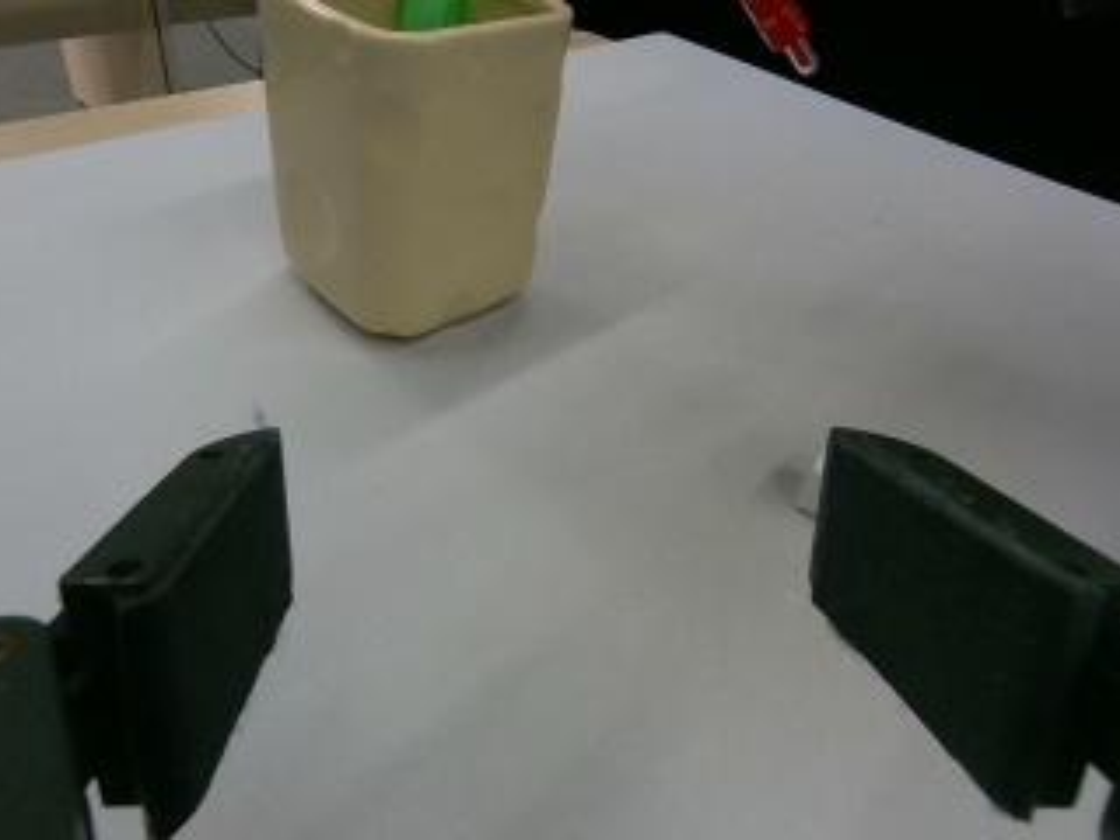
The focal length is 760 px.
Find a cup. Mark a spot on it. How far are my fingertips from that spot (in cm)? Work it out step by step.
Where the fingertips would meet: pixel (554, 470), depth: about 11.4 cm
Cup: pixel (418, 162), depth: about 23.2 cm
Ahead = object depth - fingertip depth = 23.2 - 11.4 = 11.8 cm
Right of the fingertips: about -3.1 cm
Down from the fingertips: about -8.6 cm
Total distance = sqrt(ahead^2 + right^2 + down^2) = sqrt(11.8^2 + (-3.1)^2 + (-8.6)^2) = 14.9 cm
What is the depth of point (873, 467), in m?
0.088
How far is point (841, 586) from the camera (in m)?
0.096
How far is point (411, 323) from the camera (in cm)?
27.6
